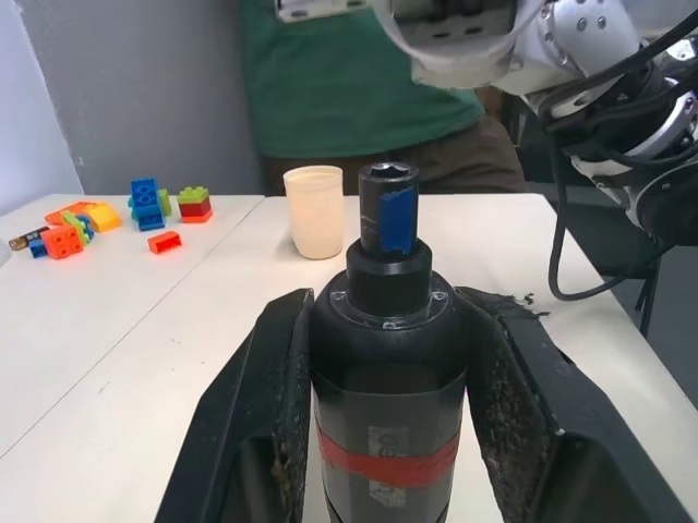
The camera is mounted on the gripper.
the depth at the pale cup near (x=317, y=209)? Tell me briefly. Approximately 434mm.
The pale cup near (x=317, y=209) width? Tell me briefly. I'd put it at 56mm.
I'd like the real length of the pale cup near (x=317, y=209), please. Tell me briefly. My estimate is 101mm.
